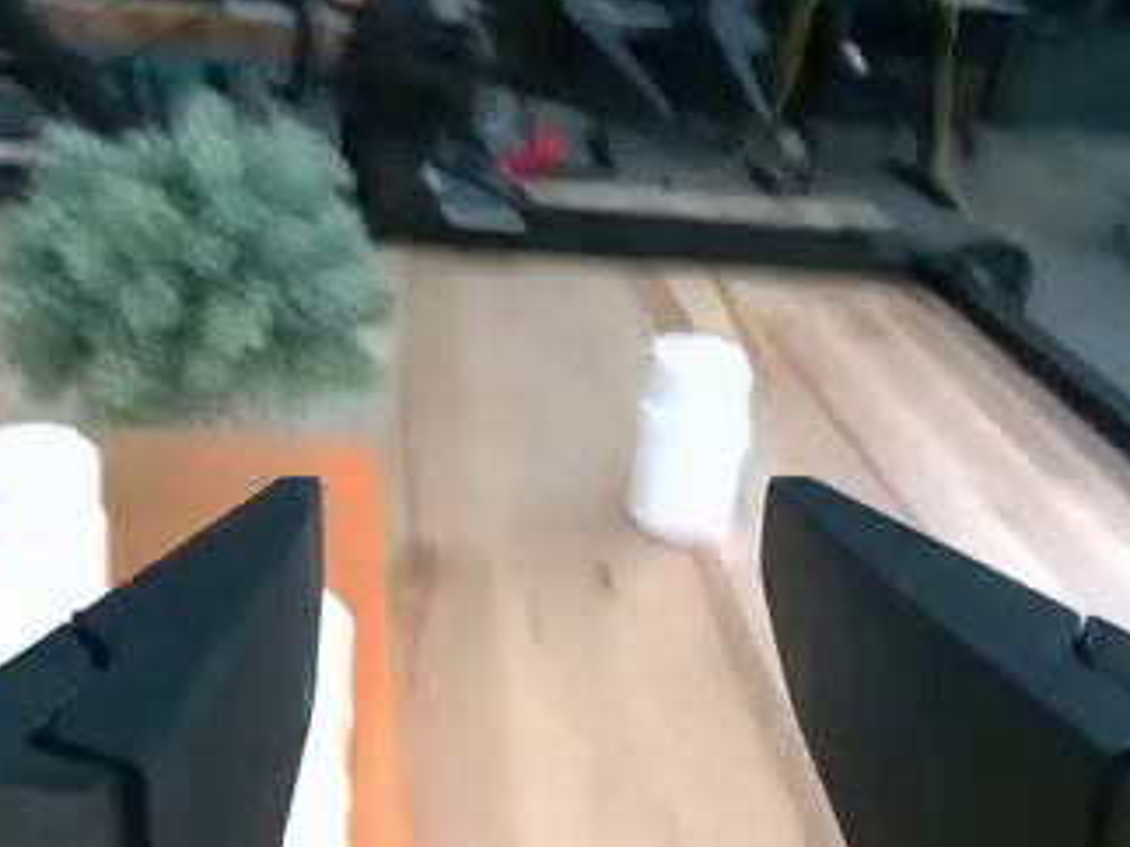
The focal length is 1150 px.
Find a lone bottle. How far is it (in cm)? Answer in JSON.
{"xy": [690, 435], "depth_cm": 43.3}
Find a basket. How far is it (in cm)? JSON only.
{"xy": [348, 544], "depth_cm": 32.9}
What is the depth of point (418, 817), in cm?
30.7
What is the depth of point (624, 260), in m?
0.771
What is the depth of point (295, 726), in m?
0.092
